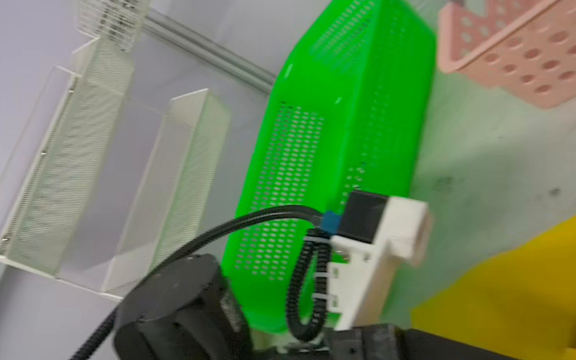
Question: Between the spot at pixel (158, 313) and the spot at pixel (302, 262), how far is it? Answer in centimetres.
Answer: 10.8 cm

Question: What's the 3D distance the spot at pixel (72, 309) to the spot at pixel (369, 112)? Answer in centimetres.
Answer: 51.9 cm

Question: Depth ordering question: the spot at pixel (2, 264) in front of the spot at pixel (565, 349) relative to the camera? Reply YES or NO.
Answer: NO

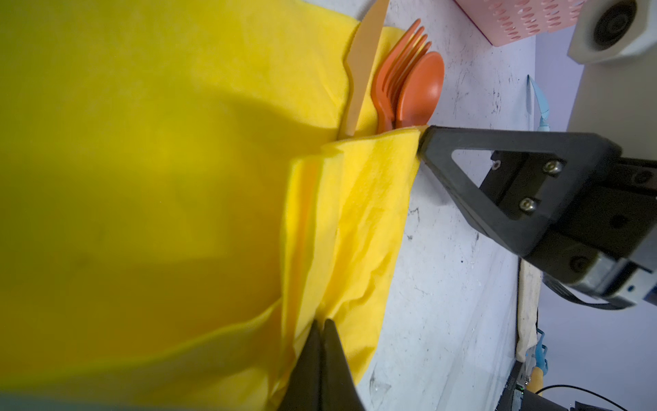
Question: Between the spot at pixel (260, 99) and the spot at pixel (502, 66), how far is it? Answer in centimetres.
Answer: 38.6 cm

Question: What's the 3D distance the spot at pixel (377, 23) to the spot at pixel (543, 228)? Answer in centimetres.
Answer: 13.2 cm

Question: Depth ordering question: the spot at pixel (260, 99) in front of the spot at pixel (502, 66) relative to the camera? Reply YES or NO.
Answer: YES

